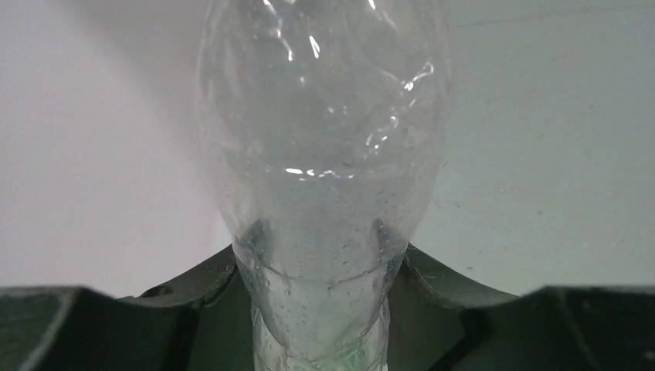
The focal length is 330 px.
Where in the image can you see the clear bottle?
(324,154)

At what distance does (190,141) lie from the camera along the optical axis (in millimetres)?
622

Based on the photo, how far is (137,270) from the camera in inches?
25.30

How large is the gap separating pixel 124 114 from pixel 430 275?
0.609m

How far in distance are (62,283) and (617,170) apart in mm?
767

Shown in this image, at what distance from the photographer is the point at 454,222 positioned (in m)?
0.280

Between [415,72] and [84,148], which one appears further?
[84,148]

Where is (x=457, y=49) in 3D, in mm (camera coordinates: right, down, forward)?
(112, -120, 288)

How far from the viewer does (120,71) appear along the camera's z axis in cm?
52.7

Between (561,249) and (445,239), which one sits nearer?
(561,249)

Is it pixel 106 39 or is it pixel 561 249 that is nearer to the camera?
pixel 561 249

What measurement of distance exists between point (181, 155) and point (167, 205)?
0.328 ft

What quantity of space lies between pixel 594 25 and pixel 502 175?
11.1 centimetres

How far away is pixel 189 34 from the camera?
0.565 metres

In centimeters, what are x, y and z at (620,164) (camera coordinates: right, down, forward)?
(17.5, -1.3, 19.8)

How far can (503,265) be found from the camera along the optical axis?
0.246 m

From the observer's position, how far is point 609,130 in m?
0.203

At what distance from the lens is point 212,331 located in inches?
2.68
